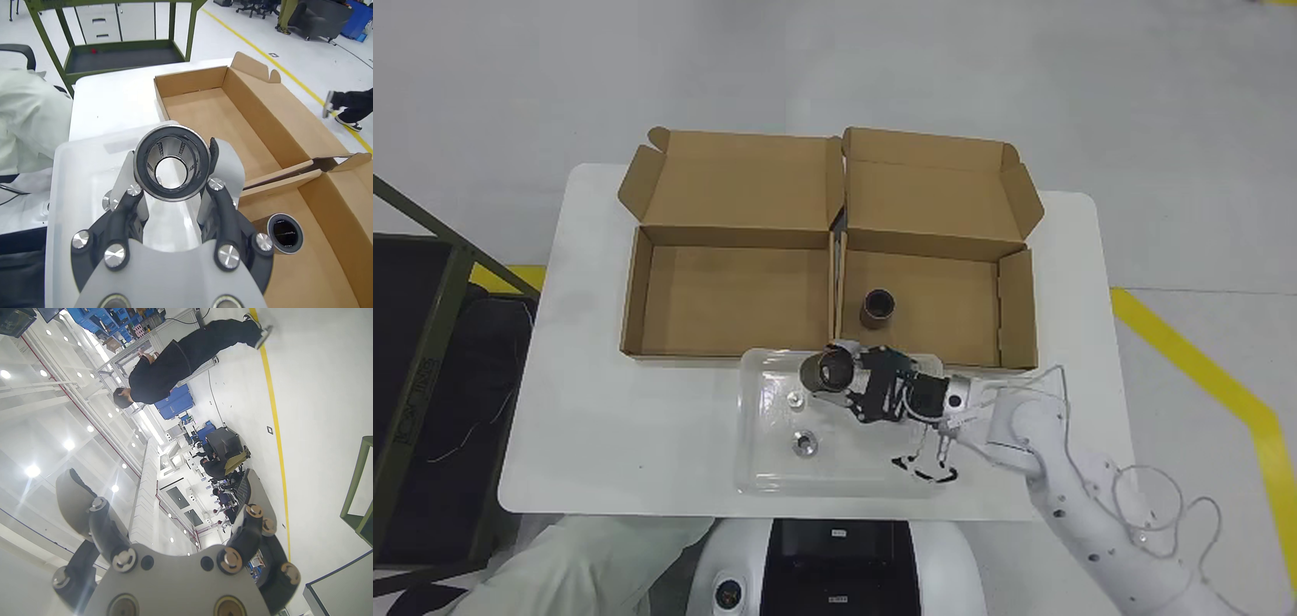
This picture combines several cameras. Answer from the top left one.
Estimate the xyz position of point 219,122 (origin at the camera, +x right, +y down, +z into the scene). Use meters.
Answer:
(0.082, -0.080, 0.392)

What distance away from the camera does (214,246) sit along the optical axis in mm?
62

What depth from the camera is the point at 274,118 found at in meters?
0.322

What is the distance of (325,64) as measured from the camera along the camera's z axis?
6.729ft

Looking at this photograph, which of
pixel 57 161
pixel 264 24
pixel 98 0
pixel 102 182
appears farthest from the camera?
pixel 264 24

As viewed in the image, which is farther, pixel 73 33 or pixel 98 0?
pixel 73 33

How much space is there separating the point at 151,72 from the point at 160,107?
17.8 centimetres

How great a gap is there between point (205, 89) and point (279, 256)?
43.0 centimetres

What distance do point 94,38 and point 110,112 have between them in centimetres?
165.0

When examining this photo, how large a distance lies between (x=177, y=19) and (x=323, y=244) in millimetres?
3251

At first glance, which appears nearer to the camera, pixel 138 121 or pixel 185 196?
pixel 185 196

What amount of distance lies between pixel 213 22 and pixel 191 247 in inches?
130.22

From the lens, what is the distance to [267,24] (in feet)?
9.120

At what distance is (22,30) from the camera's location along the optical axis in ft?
6.225

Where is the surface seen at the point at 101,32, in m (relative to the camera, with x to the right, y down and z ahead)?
(-0.856, -1.224, 1.405)

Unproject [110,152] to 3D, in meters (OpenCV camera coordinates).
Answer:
(-0.136, -0.003, 0.264)

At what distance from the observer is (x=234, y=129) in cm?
38.3

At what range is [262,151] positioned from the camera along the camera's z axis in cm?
35.2

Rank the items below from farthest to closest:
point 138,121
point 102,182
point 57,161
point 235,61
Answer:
point 235,61
point 138,121
point 102,182
point 57,161

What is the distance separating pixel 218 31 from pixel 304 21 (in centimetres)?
164.6

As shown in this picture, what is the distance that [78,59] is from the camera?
2.762 feet

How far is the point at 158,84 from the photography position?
0.386 m
